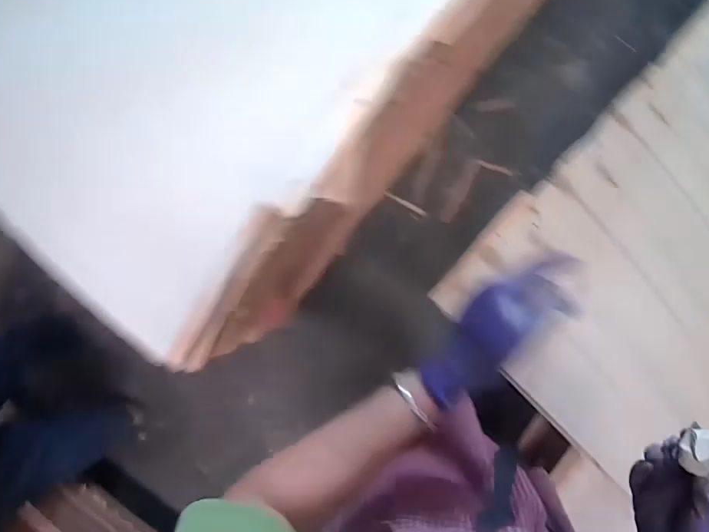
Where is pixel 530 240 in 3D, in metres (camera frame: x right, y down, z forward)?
(0.298, -0.046, 0.763)

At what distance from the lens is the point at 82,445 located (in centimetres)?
117.9

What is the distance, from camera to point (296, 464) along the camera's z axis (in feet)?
1.215

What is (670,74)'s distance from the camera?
2.562ft

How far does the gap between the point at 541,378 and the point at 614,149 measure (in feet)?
1.479

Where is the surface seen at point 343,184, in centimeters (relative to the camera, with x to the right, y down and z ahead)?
(-0.9, -6.4, 36.9)

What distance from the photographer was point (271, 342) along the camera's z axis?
134.0 cm

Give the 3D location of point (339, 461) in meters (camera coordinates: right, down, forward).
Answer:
(-0.015, 0.161, 0.368)

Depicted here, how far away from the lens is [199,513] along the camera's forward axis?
0.981ft

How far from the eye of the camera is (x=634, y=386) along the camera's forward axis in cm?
72.0

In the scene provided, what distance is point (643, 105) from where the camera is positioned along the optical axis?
30.87 inches

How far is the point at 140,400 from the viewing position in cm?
128.7

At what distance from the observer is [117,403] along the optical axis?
128.3cm

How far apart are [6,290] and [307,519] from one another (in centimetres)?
151.1
